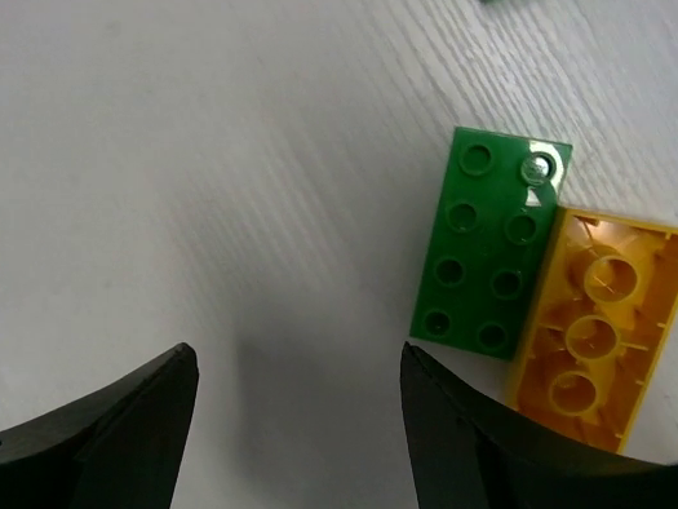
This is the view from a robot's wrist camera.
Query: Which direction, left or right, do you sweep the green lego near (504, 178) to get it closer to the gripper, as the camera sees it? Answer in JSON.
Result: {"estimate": "left"}
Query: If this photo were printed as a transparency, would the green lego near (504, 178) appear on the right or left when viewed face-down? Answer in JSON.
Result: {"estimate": "left"}
